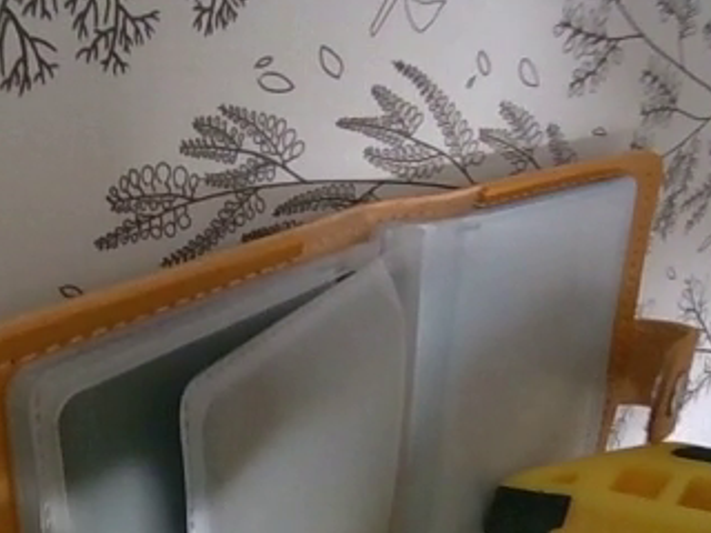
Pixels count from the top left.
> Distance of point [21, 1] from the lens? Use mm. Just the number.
92
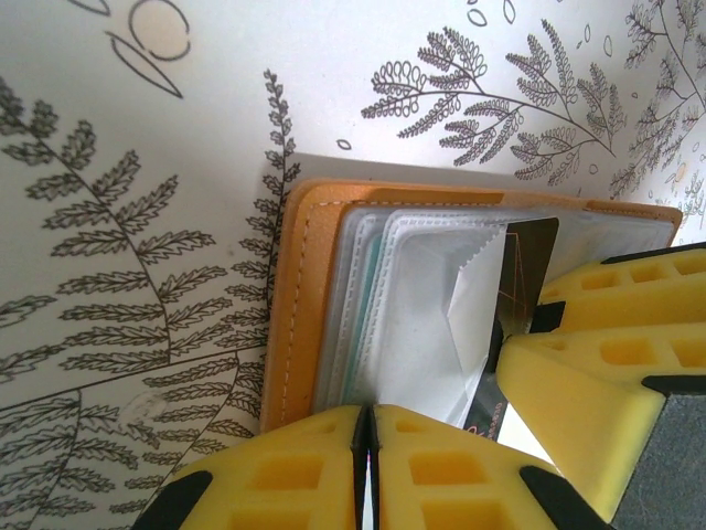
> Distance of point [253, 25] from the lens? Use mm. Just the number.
61
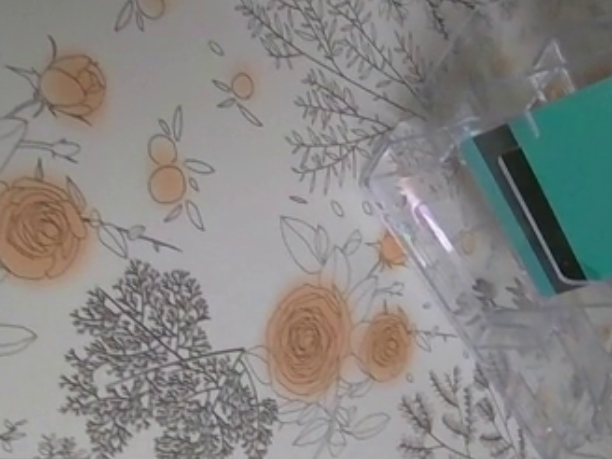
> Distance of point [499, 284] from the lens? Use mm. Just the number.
332
